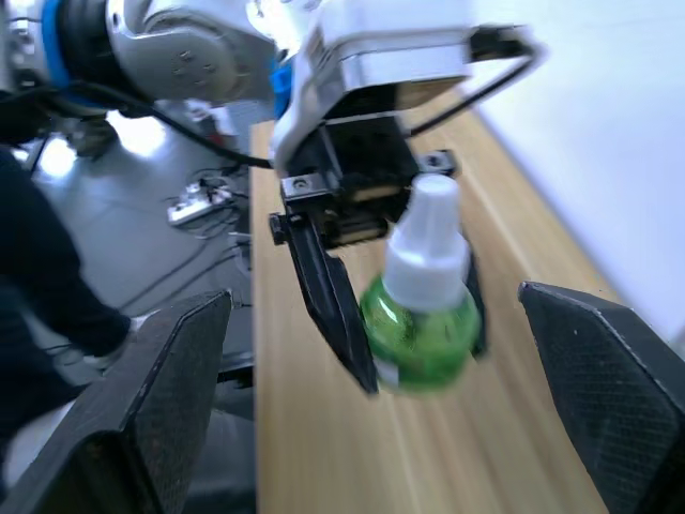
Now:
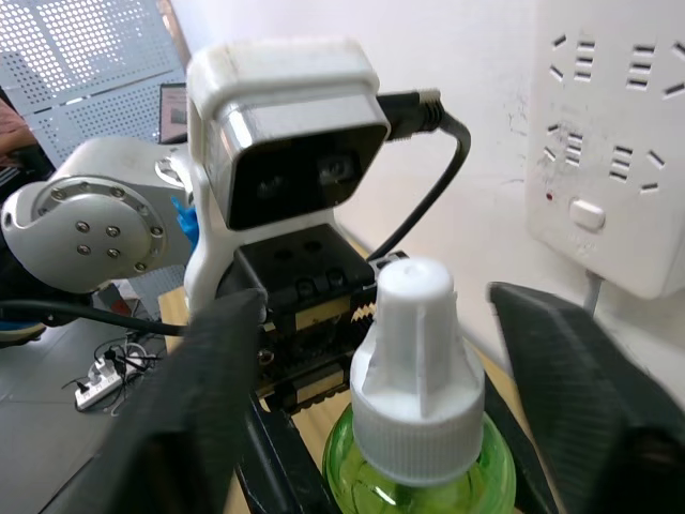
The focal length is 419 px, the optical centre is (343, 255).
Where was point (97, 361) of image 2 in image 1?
[193, 185]
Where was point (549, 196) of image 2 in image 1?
out of view
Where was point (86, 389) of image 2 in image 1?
[179, 208]
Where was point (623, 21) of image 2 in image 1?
out of view
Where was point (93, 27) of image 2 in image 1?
out of view
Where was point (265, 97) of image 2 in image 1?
moved
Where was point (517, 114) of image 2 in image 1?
out of view
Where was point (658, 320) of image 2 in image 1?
out of view
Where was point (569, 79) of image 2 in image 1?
out of view
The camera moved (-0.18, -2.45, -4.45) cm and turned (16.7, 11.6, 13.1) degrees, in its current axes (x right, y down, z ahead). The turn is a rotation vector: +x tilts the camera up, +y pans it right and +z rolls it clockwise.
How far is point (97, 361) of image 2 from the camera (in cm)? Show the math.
Same point in image 1: (193, 185)
Lens distortion: small
With the camera's turn undone = (193, 185) rotated by (-16.7, -11.6, -13.1) degrees = (88, 357)
Shift in x = 88 - 97 = -9 px, too small to triangulate
Depth by eye ≈ 126.6 cm
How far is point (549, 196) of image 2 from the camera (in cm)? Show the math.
Same point in image 1: out of view, so can't triangulate
Depth by eye ≈ 23.3 cm
